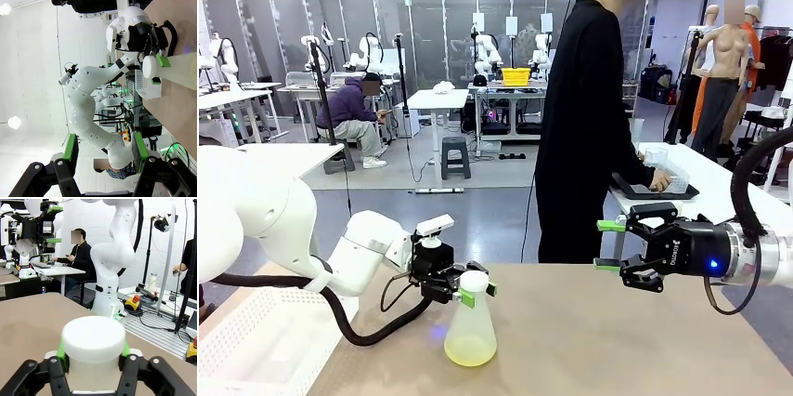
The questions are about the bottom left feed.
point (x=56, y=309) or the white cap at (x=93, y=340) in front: The white cap at (x=93, y=340).
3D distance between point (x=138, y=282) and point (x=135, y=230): 40 inches.
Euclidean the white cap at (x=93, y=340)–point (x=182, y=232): 99 inches.
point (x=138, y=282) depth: 108 inches.
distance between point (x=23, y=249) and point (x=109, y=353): 16 inches.
